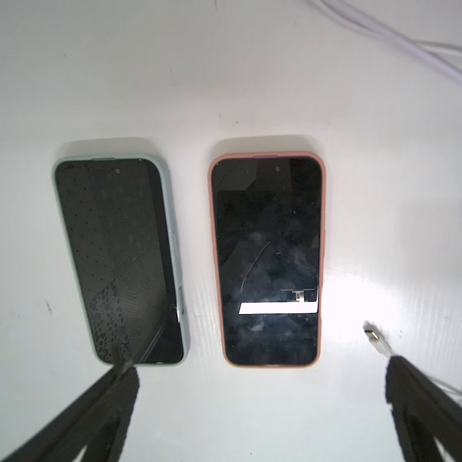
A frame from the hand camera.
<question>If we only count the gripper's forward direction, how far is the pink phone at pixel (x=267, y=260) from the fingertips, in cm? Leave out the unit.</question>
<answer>8.1</answer>
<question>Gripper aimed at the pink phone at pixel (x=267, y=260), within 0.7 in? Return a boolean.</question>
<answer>true</answer>
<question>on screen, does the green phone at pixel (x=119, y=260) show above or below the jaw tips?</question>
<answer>above</answer>
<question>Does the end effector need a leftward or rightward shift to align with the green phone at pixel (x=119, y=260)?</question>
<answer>left</answer>
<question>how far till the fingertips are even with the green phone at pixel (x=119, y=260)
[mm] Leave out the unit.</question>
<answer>88</answer>
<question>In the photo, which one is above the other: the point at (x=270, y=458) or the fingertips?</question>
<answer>the fingertips</answer>
